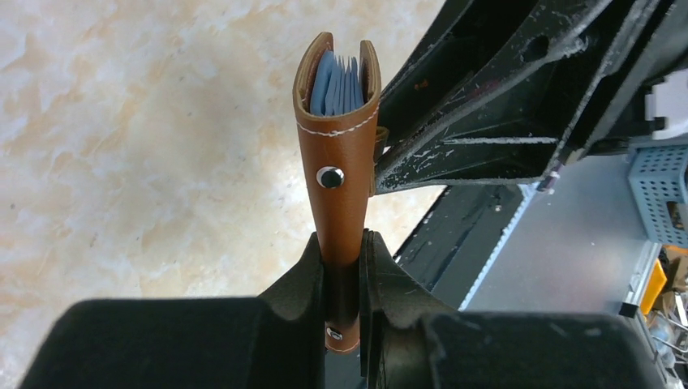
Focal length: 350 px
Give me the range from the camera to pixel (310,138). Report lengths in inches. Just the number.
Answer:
3.3
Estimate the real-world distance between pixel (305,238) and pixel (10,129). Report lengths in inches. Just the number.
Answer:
8.2
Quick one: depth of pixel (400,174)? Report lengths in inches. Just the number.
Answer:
6.0
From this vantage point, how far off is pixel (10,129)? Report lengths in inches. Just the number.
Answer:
8.0
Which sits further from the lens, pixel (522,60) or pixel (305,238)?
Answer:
pixel (305,238)
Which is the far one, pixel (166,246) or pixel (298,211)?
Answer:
pixel (298,211)
